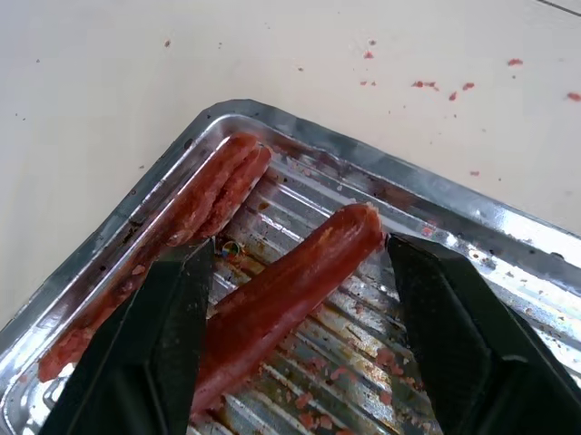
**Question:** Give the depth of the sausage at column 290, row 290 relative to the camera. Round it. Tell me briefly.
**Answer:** Looks like 4 in.

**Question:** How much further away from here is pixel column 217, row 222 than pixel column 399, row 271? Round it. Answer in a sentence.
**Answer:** It's 1 in deeper.

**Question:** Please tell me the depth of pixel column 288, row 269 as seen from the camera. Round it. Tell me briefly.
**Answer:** Roughly 4 in.

